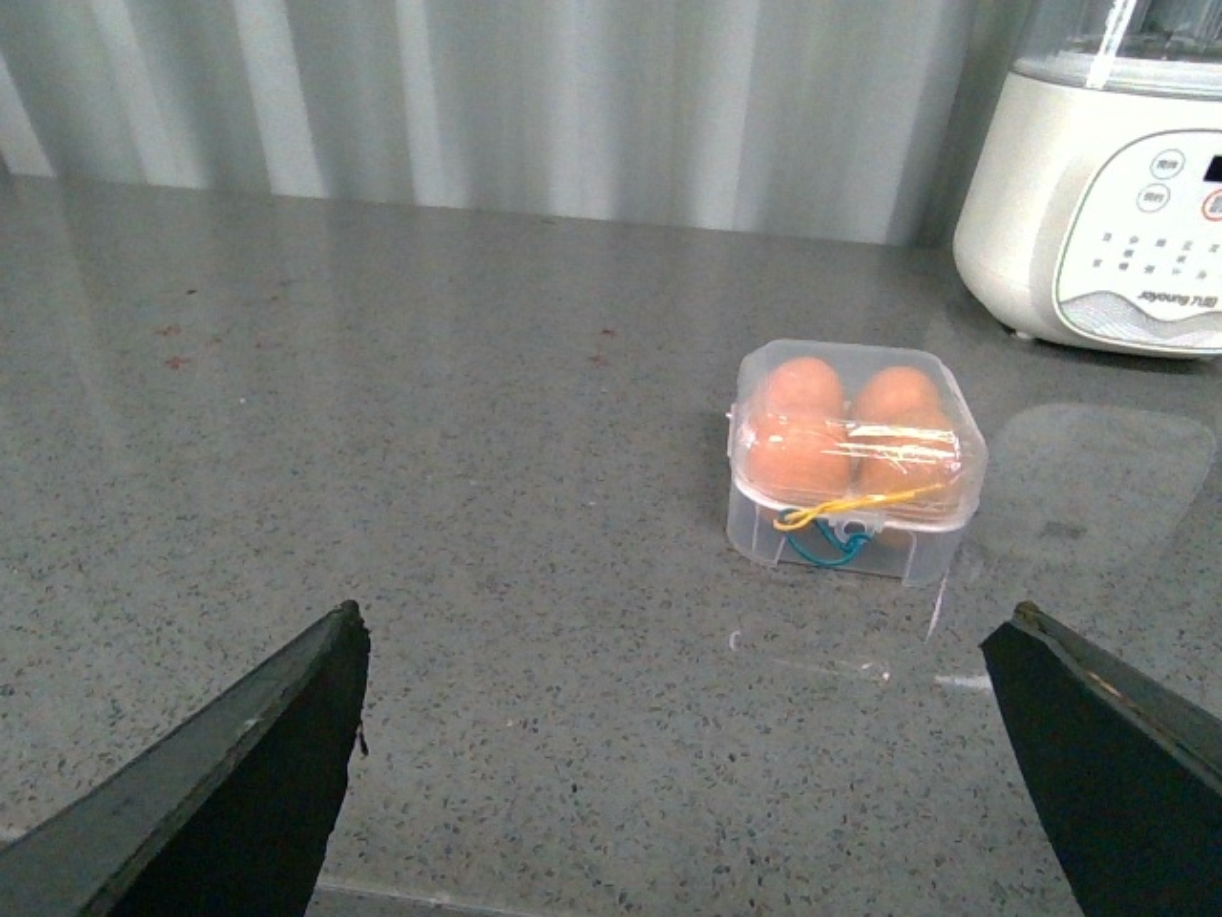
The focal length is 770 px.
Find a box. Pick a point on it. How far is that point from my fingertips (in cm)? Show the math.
Where the fingertips would meet: at (676, 630), depth ≈ 10.2 cm
Box: at (860, 453), depth ≈ 29.4 cm
Ahead = object depth − fingertip depth = 29.4 − 10.2 = 19.2 cm
Right of the fingertips ≈ 8.8 cm
Down from the fingertips ≈ -2.8 cm
Straight-line distance = √(ahead² + right² + down²) = √(19.2² + 8.8² + (-2.8)²) = 21.3 cm
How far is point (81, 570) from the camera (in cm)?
30.0
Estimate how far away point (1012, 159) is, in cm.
51.6
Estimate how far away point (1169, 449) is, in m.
0.420
